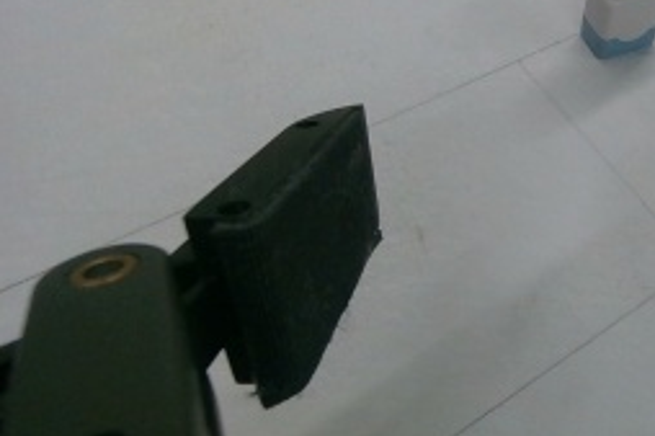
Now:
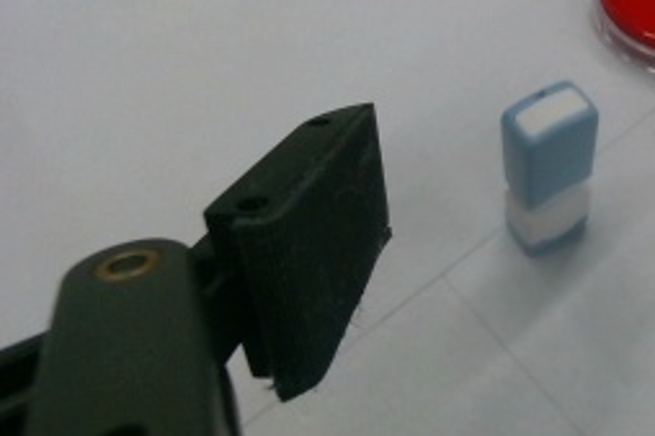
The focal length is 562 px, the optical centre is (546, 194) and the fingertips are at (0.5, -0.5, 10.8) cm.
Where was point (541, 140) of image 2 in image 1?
out of view
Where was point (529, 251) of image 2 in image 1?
[600, 52]
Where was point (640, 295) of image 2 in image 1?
out of view
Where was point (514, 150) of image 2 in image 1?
out of view
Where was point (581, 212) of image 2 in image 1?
[654, 21]
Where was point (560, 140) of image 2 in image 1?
out of view
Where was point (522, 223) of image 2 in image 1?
[601, 11]
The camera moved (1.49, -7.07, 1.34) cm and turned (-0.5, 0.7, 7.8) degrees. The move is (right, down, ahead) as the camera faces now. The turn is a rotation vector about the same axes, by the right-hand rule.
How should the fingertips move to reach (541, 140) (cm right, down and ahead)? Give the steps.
In image 1: out of view, so can't triangulate
Estimated depth ≈ 13.6 cm
Right of the camera = (x - centre x) · depth / focal length = (541 - 546) · 13.6 / 562 = -0.1 cm
Down from the camera = (y - centre y) · depth / focal length = (140 - 194) · 13.6 / 562 = -1.3 cm
Offset = (right, down, depth) - fingertips = (-0.1, -1.3, 13.6) - (0.5, -0.5, 10.8) = (-0.6, -0.8, 2.8) cm
Would the fingertips close on that exact spot? no
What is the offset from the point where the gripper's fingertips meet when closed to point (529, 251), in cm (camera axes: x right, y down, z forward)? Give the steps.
In image 1: (600, 52)
Lens distortion: small
With the camera's turn undone = (600, 52) rotated by (0.5, -0.7, -7.8) degrees = (573, 41)
Parallax in y = 41 - 251 = -210 px
Pixels from centre = 41 - 194 = -153 px
Depth = (focal length · move down - pixels from centre · move ahead) / parallax = (562 · (-7.07) - (-153) · 1.34) / (-210) = (-3973.34 - (-205.02)) / (-210) = -3768.32 / (-210) = 17.9 cm
Right of the camera = (x - centre x) · depth / focal length = (529 - 546) · 17.9 / 562 = -0.5 cm
Down from the camera = (y - centre y) · depth / focal length = (251 - 194) · 17.9 / 562 = 1.8 cm
Offset = (right, down, depth) - fingertips = (-0.5, 1.8, 17.9) - (0.5, -0.5, 10.8) = (-1.0, 2.3, 7.1) cm
Would the fingertips close on that exact spot? no
